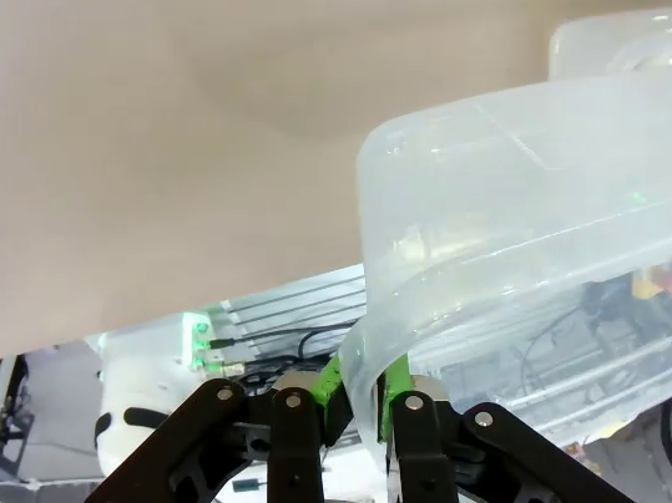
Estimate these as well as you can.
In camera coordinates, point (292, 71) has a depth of 28.1 cm.
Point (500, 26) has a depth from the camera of 27.6 cm.
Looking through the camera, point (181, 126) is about 29.4 cm away.
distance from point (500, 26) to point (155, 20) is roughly 23.2 cm
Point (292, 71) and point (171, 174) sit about 11.8 cm from each other.
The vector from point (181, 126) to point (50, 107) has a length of 9.9 cm.
